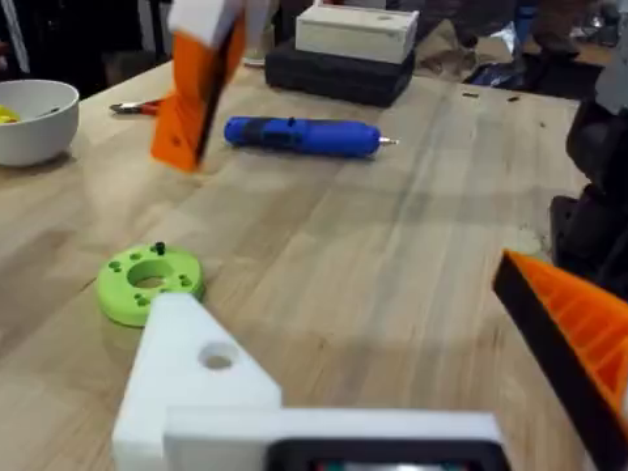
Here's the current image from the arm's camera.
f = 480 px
The bare white angular plastic holder at pixel (194, 370) or the orange ribbed wedge at pixel (576, 331), farther from camera? Answer in a sentence. Of the pair the bare white angular plastic holder at pixel (194, 370) and the orange ribbed wedge at pixel (576, 331), the one farther out is the orange ribbed wedge.
Tell me how far into the scene point (520, 410) sits, measured from the camera. I need it in cm. No need to be exact. Tell me briefly. Point (520, 410) has a depth from the camera of 34cm.
Distance of point (318, 66) from the lens? I need it in cm. No need to be exact. Answer in a sentence. Seen from the camera, point (318, 66) lies at a depth of 80cm.
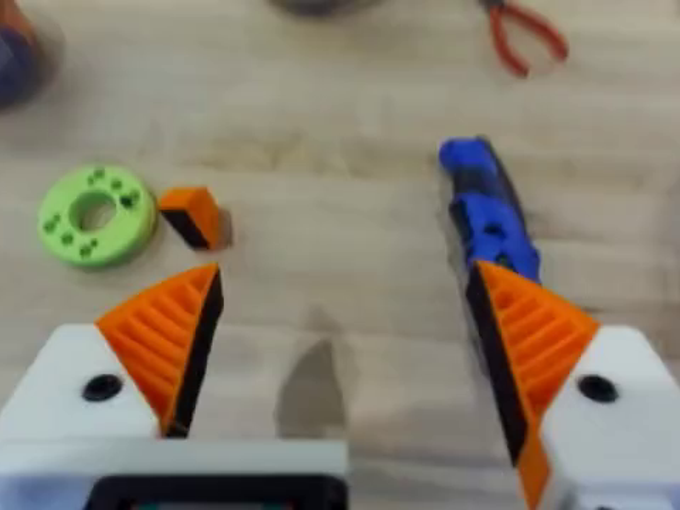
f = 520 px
The blue screwdriver at pixel (488, 213) or point (550, 82), farther from camera? Answer in a sentence. Of the pair the blue screwdriver at pixel (488, 213) and point (550, 82), the one farther out is point (550, 82).
Tell me how far into the scene point (306, 429) sits, measured from the camera. I need it in cm. No need to be exact. Tell me briefly. Point (306, 429) has a depth from the camera of 38cm.
Distance of point (89, 156) from the lens? I need it in cm. No need to be exact. Answer in a sentence. Seen from the camera, point (89, 156) lies at a depth of 46cm.
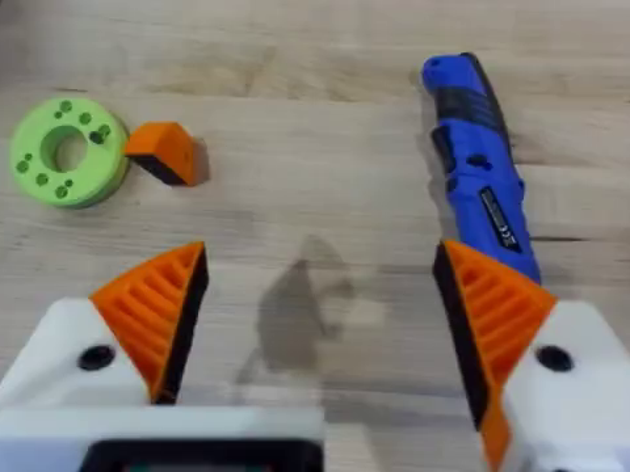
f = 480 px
Tell me how far into the scene point (88, 105) sits, measured from the camera. I need it in cm. No need to be exact. Tell me briefly. Point (88, 105) has a depth from the camera of 38cm.
Distance of the screwdriver at pixel (475, 156) from the lens? I need it in cm. No need to be exact. Answer in a sentence. Seen from the camera, the screwdriver at pixel (475, 156) lies at a depth of 34cm.
